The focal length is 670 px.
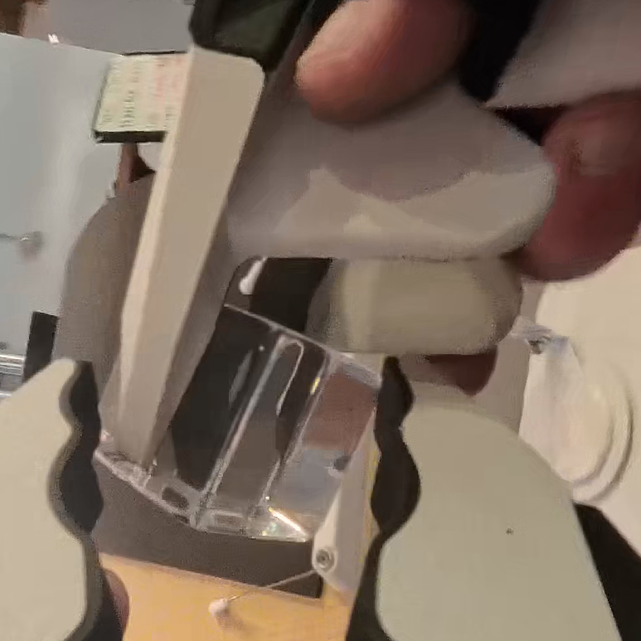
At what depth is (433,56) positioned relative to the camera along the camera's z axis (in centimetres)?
11.1

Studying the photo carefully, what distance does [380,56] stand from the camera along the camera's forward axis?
10.9 centimetres

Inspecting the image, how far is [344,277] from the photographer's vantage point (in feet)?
0.529

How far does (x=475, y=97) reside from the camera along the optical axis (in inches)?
4.68

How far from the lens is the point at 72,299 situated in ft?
1.995

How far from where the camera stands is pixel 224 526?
12.1 centimetres

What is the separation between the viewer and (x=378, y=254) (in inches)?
4.40
